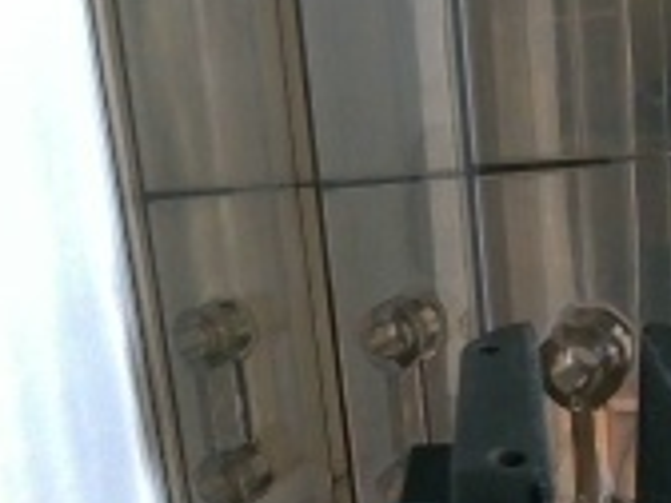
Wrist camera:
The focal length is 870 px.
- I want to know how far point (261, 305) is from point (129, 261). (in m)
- Approx. 0.029 m.
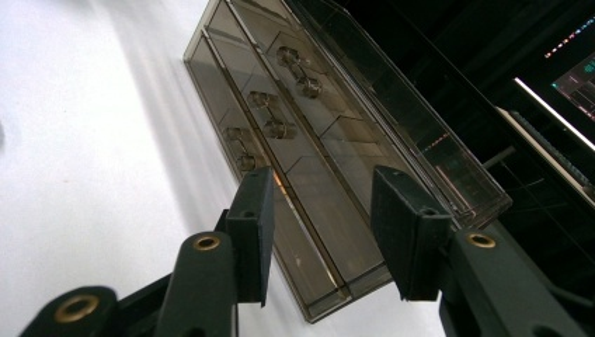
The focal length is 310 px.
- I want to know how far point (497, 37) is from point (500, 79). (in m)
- Approx. 0.221 m.
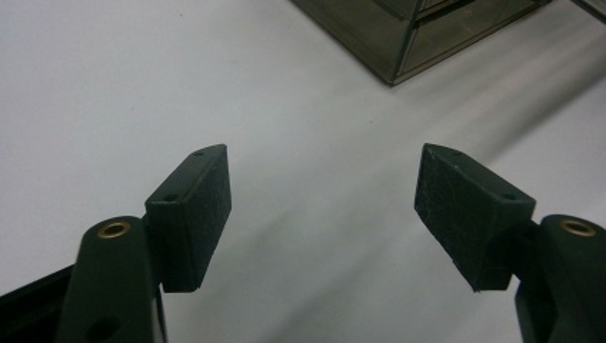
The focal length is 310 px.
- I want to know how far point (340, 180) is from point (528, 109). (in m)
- Approx. 0.108 m.
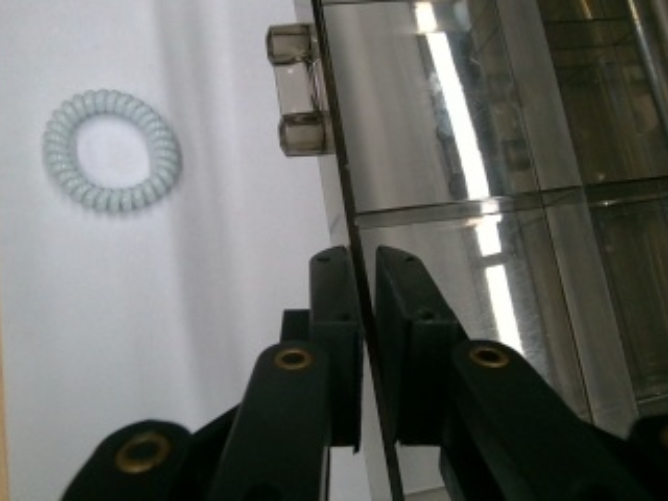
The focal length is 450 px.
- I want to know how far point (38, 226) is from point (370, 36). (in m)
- Approx. 0.168 m.
